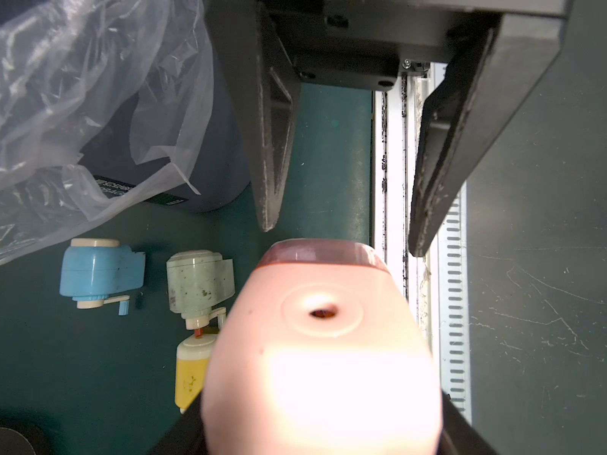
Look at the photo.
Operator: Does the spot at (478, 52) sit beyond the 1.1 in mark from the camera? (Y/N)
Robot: Y
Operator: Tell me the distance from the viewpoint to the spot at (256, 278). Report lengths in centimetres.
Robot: roughly 7.9 cm
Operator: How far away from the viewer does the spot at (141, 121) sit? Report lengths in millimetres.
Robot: roughly 160 mm
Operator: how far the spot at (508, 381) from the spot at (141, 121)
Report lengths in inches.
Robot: roughly 18.7 in
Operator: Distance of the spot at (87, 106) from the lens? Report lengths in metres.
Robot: roughly 0.112 m
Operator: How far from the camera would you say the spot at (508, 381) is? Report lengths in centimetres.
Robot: roughly 32.6 cm
